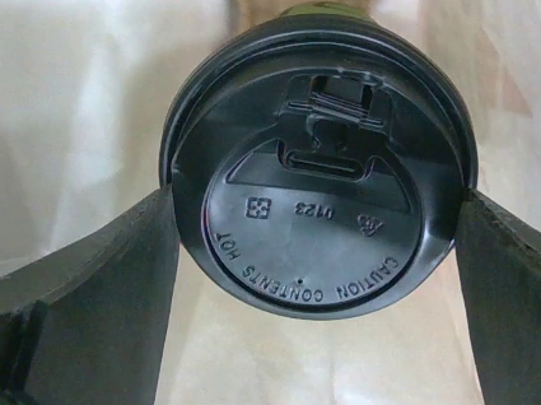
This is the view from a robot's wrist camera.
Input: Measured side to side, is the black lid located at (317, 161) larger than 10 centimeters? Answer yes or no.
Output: No.
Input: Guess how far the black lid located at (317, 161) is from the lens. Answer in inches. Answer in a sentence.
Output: Relative to the camera, the black lid located at (317, 161) sits at a depth of 5.4 inches.
